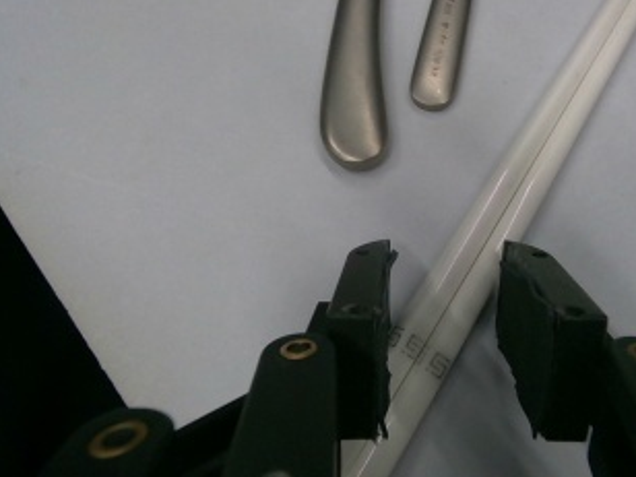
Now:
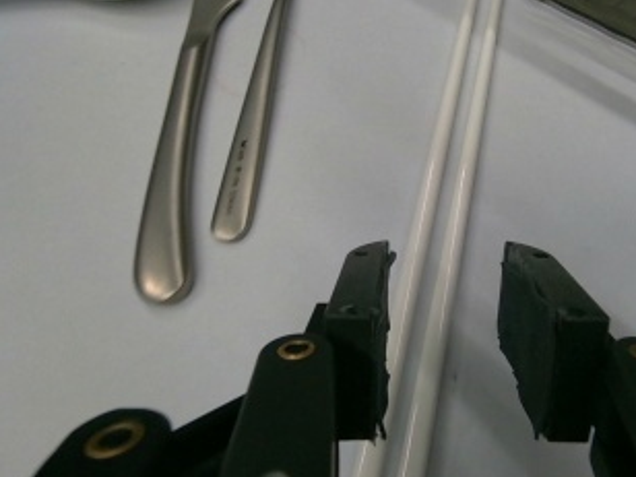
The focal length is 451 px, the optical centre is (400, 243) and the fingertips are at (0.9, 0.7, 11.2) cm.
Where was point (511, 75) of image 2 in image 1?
out of view
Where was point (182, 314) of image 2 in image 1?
[375, 184]
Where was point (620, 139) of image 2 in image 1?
out of view
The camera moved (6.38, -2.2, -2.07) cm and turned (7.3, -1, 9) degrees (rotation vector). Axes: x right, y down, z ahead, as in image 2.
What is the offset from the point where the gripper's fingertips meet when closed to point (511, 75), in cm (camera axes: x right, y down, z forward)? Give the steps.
Match in image 1: out of view, so can't triangulate
Estimated depth ≈ 16.9 cm
Right of the camera = (x - centre x) × depth / focal length = (511 - 400) × 16.9 / 451 = 4.2 cm
Down from the camera = (y - centre y) × depth / focal length = (75 - 243) × 16.9 / 451 = -6.3 cm
From the fingertips = (right, down, depth) - fingertips = (4.2, -6.3, 16.9) - (0.9, 0.7, 11.2) = (3.3, -7.0, 5.7) cm
If I closed now, would that point be between the fingertips? no
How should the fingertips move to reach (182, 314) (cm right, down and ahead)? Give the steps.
Match in image 1: (375, 184)
Lens distortion: small
Corrected for the turn = (375, 184) rotated by (-7.3, 1, -9) degrees = (379, 246)
Shift in x = 379 - 182 = 197 px
Pixels from centre = 379 - 400 = -21 px
Depth = (focal length × move right - pixels from centre × move ahead) / shift = (451 × 6.38 - (-21) × (-2.07)) / 197 = (2877.38 - 43.47) / 197 = 2833.91 / 197 = 14.4 cm
Right of the camera = (x - centre x) × depth / focal length = (182 - 400) × 14.4 / 451 = -7.0 cm
Down from the camera = (y - centre y) × depth / focal length = (314 - 243) × 14.4 / 451 = 2.3 cm
From the fingertips = (right, down, depth) - fingertips = (-7.0, 2.3, 14.4) - (0.9, 0.7, 11.2) = (-7.9, 1.6, 3.2) cm
If I closed now, would that point be between the fingertips? no
